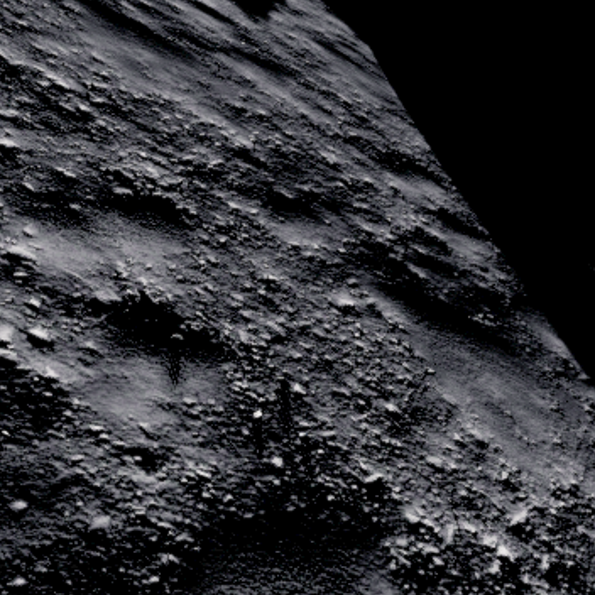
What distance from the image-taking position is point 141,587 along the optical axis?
5.69 feet

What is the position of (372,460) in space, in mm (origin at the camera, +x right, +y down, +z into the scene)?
(373, 841, 2767)

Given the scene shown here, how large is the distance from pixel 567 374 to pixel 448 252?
4.74 feet

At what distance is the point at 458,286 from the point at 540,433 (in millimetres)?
1477

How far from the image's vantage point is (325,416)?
2824mm

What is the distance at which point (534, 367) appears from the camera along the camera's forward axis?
4440 mm

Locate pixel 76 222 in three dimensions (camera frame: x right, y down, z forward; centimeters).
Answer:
(-124, -41, 293)

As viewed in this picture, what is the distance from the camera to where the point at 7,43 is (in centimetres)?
398

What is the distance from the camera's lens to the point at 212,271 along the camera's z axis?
3236 millimetres

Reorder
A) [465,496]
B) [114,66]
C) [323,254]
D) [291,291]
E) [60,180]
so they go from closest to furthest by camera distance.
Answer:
1. [465,496]
2. [60,180]
3. [291,291]
4. [323,254]
5. [114,66]

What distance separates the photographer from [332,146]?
228 inches

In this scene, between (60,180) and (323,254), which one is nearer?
(60,180)

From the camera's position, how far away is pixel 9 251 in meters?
2.53

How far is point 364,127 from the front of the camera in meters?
6.79

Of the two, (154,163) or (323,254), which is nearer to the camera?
(154,163)

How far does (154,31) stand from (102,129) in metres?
2.44

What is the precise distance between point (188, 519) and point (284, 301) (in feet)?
5.41

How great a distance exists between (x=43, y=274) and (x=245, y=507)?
57.7 inches

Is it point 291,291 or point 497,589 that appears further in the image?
point 291,291

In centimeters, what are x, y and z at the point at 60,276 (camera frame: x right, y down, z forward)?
(-118, -10, 258)

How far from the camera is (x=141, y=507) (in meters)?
1.94

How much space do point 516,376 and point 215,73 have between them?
4.05 m

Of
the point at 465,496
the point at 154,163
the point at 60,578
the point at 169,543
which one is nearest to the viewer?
the point at 60,578
